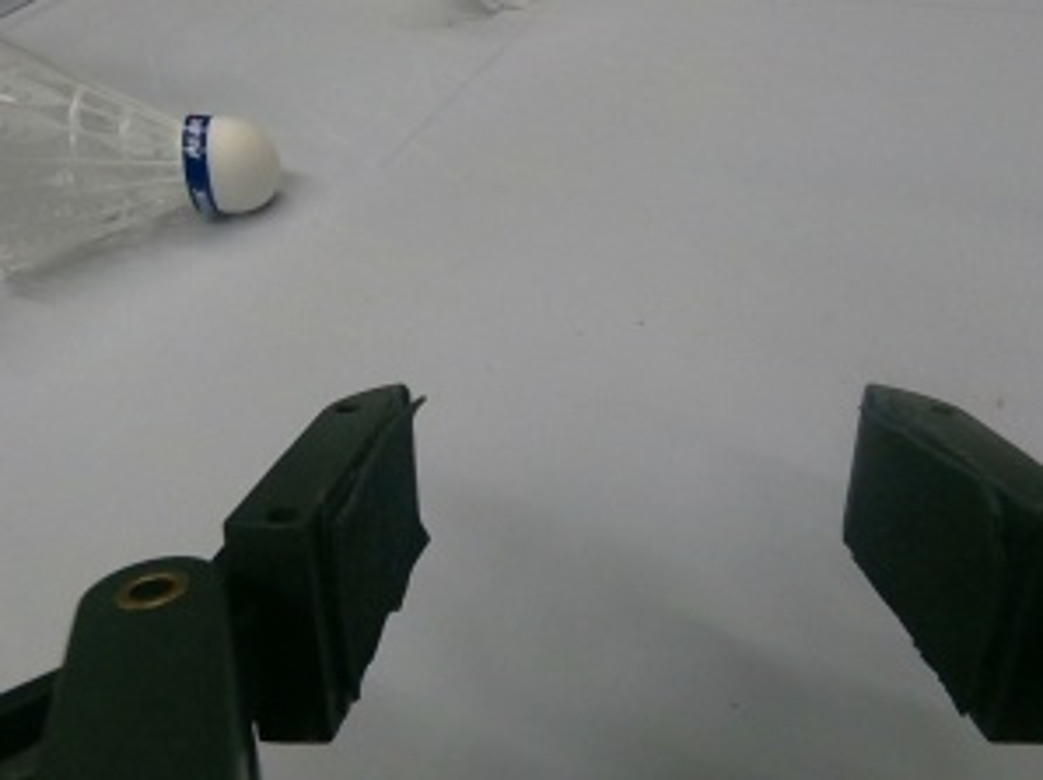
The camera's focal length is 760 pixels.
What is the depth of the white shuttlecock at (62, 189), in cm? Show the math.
Real size: about 4.9 cm
Edges: (35, 265), (99, 87)
Size in the image = sqrt((99 - 35)^2 + (265 - 87)^2) = 189 px
Depth = focal length * real size / size in the image = 760 * 4.9 / 189 = 19.7 cm
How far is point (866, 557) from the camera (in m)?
0.099
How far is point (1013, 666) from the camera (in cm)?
7.4
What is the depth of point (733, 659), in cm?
12.0
